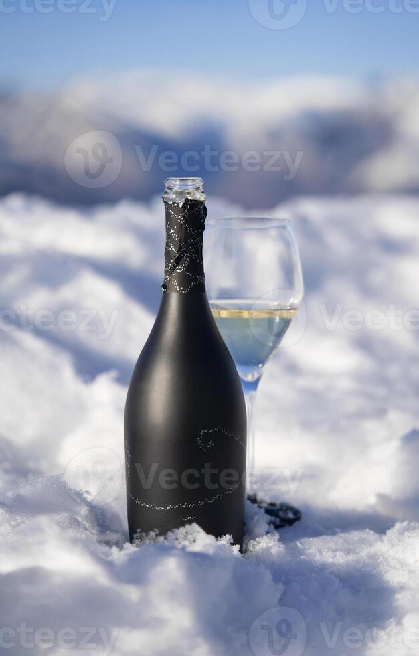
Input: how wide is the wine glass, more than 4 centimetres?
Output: Yes
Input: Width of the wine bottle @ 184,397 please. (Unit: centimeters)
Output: Approximately 8.5 centimetres
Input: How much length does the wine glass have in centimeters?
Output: Approximately 24.2 centimetres
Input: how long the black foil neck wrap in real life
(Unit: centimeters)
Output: Approximately 7.1 centimetres
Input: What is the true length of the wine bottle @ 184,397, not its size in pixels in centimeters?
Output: Approximately 25.6 centimetres
